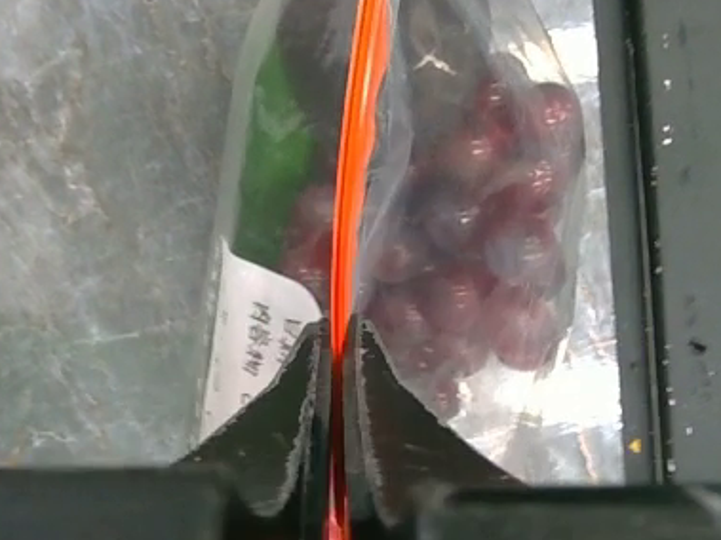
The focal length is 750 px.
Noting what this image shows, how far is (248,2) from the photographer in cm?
34.3

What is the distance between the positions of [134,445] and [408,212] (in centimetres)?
21.8

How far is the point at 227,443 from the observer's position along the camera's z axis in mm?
88

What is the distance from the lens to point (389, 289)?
0.743ft

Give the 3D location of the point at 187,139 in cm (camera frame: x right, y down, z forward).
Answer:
(-8.2, -6.2, 35.1)

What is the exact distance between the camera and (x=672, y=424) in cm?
34.5

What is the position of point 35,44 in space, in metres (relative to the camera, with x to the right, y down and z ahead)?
(-0.157, -0.109, 0.353)

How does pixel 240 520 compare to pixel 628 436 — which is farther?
pixel 628 436

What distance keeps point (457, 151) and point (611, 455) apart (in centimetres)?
19.9

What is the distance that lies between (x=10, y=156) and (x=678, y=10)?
31.9 cm

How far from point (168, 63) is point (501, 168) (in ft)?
0.659

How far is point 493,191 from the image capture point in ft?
0.697

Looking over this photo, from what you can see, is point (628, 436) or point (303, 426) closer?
point (303, 426)

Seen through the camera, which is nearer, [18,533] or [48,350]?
[18,533]

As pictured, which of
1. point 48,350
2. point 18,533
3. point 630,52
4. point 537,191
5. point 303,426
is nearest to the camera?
point 18,533

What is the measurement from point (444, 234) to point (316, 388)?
0.379ft

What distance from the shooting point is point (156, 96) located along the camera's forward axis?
350mm

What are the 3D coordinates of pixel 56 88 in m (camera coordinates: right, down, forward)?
(-0.147, -0.088, 0.354)

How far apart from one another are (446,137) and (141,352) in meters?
0.211

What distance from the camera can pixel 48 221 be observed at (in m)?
0.360

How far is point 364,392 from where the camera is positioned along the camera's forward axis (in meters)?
0.107

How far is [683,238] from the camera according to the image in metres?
0.336

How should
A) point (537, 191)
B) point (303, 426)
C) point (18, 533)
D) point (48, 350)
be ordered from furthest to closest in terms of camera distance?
point (48, 350) > point (537, 191) > point (303, 426) > point (18, 533)
